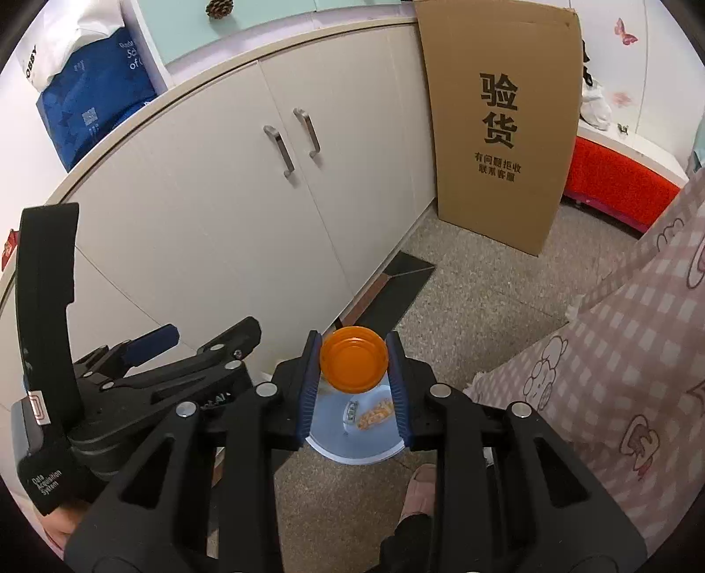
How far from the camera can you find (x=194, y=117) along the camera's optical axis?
0.28m

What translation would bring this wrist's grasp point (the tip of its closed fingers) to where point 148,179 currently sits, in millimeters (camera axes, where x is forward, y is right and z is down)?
(141, -276, -159)

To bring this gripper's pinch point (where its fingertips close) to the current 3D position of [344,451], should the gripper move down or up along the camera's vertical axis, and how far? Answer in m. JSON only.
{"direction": "down", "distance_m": 0.321}

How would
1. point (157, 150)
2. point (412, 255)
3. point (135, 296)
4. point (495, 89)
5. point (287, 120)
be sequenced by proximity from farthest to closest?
point (412, 255) → point (495, 89) → point (287, 120) → point (135, 296) → point (157, 150)

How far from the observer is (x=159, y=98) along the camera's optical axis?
0.749 ft

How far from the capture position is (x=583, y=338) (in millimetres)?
158

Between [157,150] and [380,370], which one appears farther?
[157,150]

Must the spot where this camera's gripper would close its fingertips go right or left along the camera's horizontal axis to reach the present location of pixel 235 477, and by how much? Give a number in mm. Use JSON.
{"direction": "left", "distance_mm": 28}

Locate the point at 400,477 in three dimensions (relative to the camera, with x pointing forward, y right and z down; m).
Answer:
(0.527, 0.115, 0.513)

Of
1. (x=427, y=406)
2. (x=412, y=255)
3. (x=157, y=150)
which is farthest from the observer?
(x=412, y=255)

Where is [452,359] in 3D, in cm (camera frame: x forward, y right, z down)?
(69.6, 27.3, 24.4)

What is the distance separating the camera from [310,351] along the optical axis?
0.10 metres

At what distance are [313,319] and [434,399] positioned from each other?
0.64 m

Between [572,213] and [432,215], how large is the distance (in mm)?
656

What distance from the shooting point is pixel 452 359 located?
27.42 inches

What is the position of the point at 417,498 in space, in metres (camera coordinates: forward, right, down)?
(0.443, 0.141, 0.515)

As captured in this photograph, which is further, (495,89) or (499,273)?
(499,273)

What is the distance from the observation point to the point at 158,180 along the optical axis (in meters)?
0.28

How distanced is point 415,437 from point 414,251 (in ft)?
3.06

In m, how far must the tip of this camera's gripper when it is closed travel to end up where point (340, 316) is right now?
0.70

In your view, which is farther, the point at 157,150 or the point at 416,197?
the point at 416,197

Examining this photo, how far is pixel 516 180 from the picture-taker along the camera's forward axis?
686 millimetres

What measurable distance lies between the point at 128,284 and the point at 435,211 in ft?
3.43

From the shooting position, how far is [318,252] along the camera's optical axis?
0.61m

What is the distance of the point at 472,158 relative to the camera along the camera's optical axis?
2.413 ft

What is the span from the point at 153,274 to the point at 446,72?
811 millimetres
